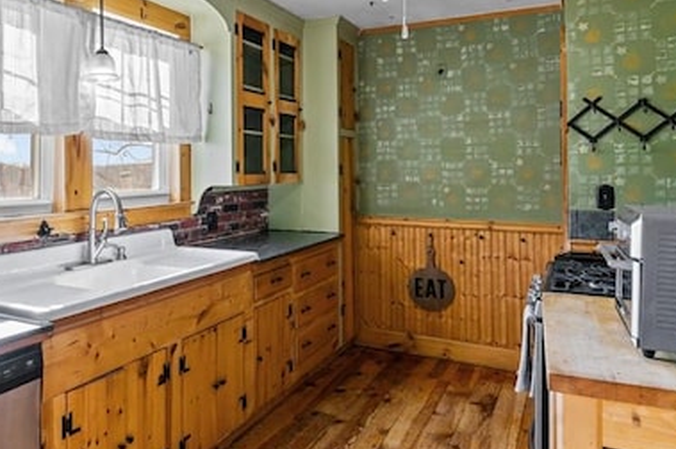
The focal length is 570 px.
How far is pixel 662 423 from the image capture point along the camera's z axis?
1.43 metres

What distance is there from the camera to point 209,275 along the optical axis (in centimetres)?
258

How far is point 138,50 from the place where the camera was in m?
2.78

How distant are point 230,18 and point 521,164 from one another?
7.61ft

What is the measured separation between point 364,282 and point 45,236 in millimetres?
2747

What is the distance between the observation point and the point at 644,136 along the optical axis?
3.13 meters

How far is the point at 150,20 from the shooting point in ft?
9.75

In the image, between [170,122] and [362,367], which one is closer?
[170,122]

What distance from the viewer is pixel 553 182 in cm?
424

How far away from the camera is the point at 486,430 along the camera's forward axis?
331cm

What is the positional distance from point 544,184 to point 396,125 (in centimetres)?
112

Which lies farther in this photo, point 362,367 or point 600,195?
point 362,367

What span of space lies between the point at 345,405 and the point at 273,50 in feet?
7.61

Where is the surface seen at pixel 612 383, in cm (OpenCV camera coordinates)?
(60, 35, 143)

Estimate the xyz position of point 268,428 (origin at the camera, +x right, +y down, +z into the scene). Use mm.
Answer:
(-391, 1084, 3140)

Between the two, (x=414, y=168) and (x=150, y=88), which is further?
(x=414, y=168)

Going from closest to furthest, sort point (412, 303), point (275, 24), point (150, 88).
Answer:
1. point (150, 88)
2. point (275, 24)
3. point (412, 303)

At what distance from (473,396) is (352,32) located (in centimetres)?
274

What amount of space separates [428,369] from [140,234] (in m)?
2.31

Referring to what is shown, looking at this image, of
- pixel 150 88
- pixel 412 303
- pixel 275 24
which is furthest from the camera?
pixel 412 303

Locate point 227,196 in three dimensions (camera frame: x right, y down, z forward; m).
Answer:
(-0.76, -0.19, 3.77)

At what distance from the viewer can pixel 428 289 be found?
14.6 feet

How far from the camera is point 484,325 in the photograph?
4.32 m
